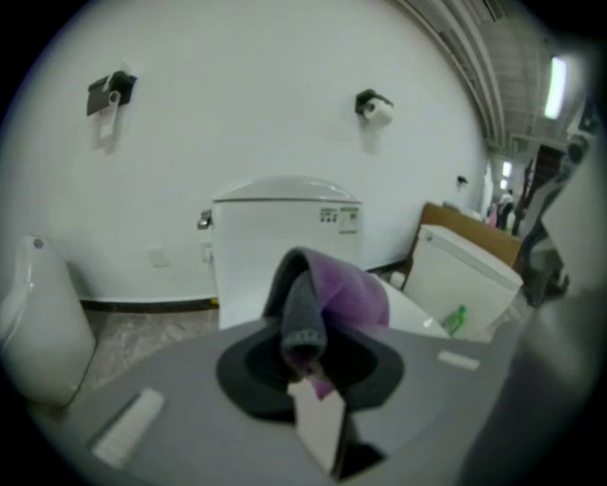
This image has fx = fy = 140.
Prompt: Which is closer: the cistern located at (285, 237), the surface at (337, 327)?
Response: Looking at the cistern located at (285, 237) and the surface at (337, 327), the camera sits closer to the surface at (337, 327).

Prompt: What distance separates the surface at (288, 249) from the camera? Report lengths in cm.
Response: The z-distance from the camera to the surface at (288, 249) is 32.1 centimetres.

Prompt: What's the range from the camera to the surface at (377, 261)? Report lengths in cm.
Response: The depth of the surface at (377, 261) is 101.5 centimetres.

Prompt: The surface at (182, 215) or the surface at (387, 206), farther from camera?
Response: Of the surface at (182, 215) and the surface at (387, 206), the more distant from the viewpoint is the surface at (387, 206).

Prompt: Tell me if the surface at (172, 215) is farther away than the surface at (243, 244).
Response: Yes

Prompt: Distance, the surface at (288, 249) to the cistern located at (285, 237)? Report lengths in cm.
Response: From the surface at (288, 249) to the cistern located at (285, 237) it is 2.8 centimetres.

